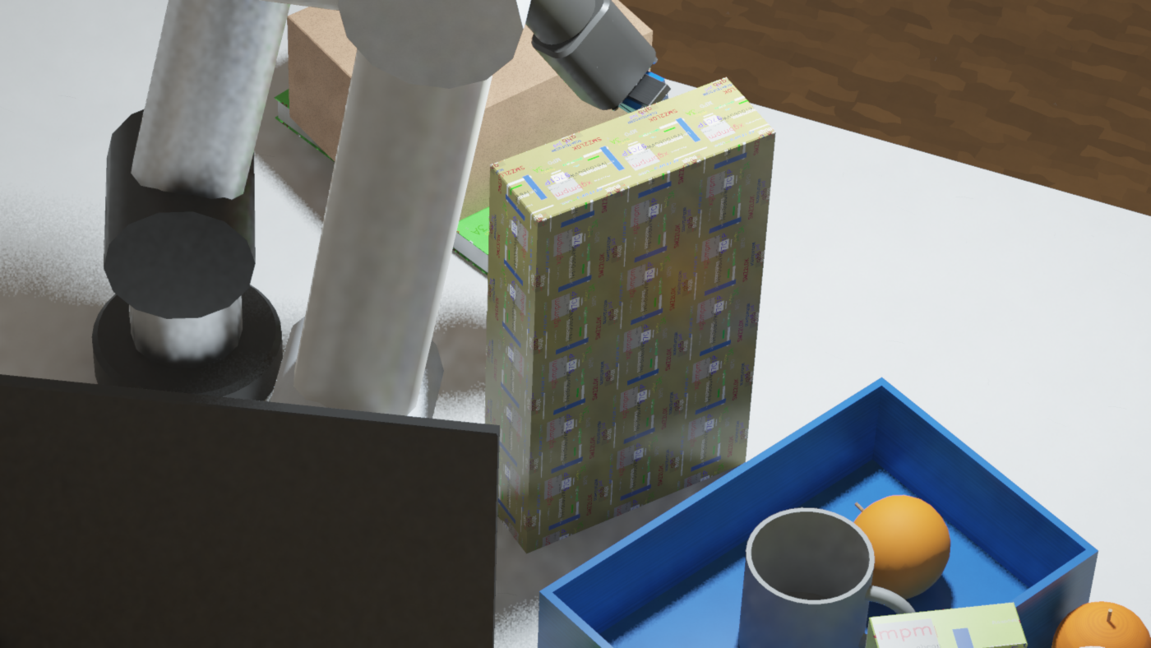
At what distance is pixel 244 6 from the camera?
2.396 m

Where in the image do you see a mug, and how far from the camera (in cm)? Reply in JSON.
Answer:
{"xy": [809, 583], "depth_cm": 252.4}

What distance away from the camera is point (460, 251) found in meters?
2.755

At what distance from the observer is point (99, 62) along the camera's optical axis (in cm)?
289.0

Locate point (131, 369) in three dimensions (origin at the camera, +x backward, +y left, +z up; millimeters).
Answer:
(-2616, 300, -31)

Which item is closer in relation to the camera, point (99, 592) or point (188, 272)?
point (99, 592)

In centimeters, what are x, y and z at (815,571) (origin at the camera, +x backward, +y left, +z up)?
(-251.5, -15.6, -16.1)

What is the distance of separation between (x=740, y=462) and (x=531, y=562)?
16.8 cm

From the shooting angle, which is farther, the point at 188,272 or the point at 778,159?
the point at 778,159

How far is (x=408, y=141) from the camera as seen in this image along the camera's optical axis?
85.86 inches

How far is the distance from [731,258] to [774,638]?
24.3 centimetres

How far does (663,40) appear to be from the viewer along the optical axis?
3.906 m

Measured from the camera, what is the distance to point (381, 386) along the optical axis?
7.644 ft

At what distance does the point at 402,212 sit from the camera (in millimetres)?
2221

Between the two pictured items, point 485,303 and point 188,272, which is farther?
point 485,303

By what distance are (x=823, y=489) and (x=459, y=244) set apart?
0.336 meters

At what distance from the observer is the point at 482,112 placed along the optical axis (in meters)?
2.201

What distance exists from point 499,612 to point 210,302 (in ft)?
0.921
